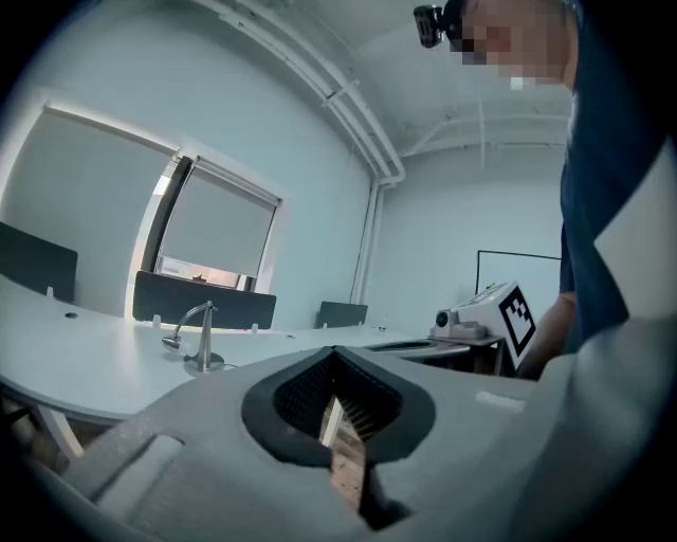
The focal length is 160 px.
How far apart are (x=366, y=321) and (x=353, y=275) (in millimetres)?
626

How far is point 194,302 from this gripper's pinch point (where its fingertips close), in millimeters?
932

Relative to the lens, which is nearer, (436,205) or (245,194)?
(245,194)

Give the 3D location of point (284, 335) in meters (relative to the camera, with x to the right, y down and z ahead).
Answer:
(-0.365, 0.452, 1.027)

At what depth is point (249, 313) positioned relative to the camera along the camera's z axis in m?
0.888

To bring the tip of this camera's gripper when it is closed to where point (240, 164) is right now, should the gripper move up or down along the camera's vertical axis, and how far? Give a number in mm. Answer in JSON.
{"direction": "up", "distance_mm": 734}

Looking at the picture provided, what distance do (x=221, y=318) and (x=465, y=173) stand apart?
303.5 centimetres

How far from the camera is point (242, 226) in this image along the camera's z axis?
1.068 metres

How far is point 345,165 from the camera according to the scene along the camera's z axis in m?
1.662

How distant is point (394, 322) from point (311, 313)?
103.5cm

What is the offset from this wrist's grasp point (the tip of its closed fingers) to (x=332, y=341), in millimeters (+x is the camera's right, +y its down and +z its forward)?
(-40, 470, 994)

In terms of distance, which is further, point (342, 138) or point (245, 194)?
point (342, 138)

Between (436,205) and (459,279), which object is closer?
(459,279)

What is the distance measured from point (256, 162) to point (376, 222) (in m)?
1.632

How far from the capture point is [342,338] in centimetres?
121.7

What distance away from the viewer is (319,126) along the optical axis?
1.302 metres

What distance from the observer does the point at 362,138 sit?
1.483 m

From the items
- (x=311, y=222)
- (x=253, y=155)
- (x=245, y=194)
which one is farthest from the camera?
(x=311, y=222)

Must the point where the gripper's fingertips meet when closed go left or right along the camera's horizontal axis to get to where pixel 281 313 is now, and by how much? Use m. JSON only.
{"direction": "left", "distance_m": 0.429}

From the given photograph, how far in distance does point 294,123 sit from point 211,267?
136.2 cm

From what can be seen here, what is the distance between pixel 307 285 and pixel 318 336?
0.437 metres

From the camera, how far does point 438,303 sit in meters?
1.616

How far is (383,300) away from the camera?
194.8 cm

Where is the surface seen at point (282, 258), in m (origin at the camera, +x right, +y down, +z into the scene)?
(-0.404, -0.080, 1.158)

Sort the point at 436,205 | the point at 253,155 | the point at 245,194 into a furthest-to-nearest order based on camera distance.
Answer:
the point at 436,205 → the point at 245,194 → the point at 253,155

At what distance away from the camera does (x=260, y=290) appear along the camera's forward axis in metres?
1.141

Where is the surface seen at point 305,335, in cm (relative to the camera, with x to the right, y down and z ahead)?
(-23.8, 49.1, 113.4)
